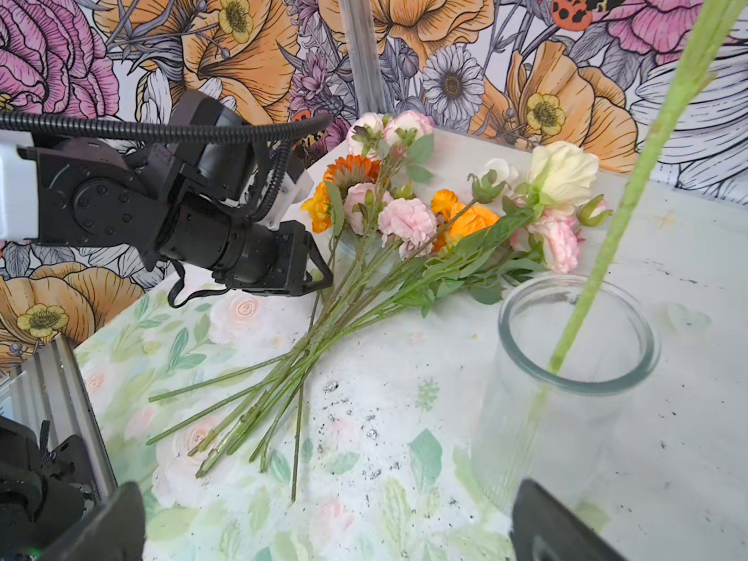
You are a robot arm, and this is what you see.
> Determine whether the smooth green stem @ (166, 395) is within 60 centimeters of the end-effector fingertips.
yes
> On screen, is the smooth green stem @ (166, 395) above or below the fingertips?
above
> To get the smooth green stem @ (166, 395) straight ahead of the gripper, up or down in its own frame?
down
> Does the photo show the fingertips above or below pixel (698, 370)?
below
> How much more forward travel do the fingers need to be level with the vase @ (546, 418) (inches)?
about 3.1 inches
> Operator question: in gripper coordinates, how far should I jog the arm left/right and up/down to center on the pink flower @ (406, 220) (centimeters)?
10.4 centimeters to the right; 5.0 centimeters down
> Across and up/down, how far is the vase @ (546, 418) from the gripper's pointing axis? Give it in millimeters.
114 millimeters to the right; 53 millimeters down
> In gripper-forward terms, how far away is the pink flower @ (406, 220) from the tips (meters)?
about 0.390 meters
